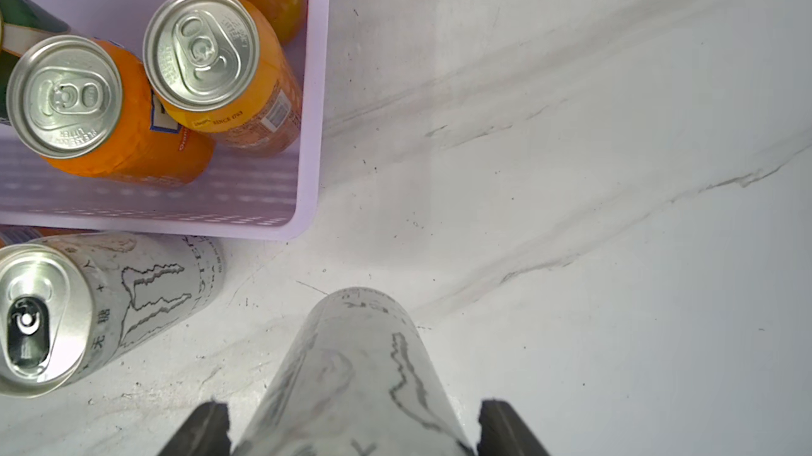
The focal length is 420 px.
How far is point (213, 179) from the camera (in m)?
0.305
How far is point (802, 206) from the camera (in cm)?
29.3
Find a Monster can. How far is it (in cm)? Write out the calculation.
Position in the image: (60, 301)
Edge pixels: (63, 235), (114, 357)
Apparent size = √((114 − 63)² + (357 − 235)²) = 132 px
Real size ≈ 5.1 cm
Distance = focal length × real size ÷ apparent size = 420 × 5.1 ÷ 132 = 16.2 cm
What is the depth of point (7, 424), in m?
0.301
